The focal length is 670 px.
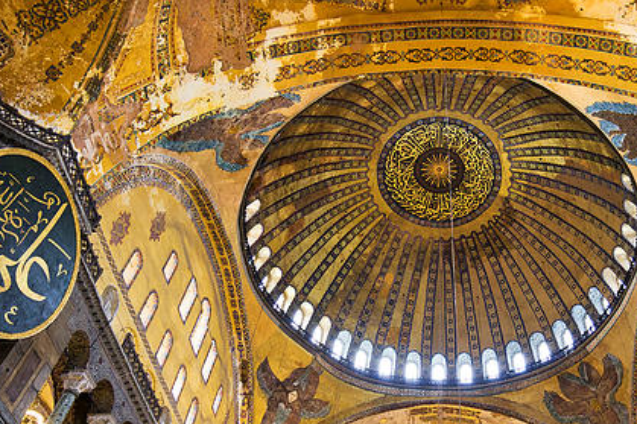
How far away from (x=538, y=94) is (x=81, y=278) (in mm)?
11260

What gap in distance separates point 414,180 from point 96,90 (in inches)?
422

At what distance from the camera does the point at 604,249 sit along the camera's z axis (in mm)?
16652

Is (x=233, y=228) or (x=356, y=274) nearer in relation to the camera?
(x=233, y=228)

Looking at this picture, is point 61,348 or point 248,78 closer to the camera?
point 61,348

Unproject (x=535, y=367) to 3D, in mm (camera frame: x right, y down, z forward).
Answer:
(5946, 4232, 17508)

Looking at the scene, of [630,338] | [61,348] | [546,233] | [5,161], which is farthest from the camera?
[546,233]

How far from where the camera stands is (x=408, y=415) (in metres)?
18.0

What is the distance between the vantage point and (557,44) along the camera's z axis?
11.2m

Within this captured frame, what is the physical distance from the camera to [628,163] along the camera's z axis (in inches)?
519

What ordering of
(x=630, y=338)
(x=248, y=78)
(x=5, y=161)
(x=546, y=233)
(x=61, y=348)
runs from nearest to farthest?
(x=5, y=161) → (x=61, y=348) → (x=248, y=78) → (x=630, y=338) → (x=546, y=233)

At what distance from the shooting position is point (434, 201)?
18832 millimetres

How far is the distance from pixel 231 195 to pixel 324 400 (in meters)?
6.21

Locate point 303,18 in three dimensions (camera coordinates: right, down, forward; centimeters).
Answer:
(-20, -322, 1172)

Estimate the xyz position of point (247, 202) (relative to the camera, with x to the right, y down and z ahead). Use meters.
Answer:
(-1.62, -0.18, 16.42)

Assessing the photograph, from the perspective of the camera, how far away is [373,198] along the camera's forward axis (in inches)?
745

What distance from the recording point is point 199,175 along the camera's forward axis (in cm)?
1395

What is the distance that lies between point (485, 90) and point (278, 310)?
7.71 meters

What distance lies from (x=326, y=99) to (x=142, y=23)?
7.51 m

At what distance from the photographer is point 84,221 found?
366 inches

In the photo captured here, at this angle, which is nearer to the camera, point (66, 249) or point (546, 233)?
point (66, 249)

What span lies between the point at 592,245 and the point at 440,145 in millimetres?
4856

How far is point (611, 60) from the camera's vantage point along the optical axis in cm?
1055
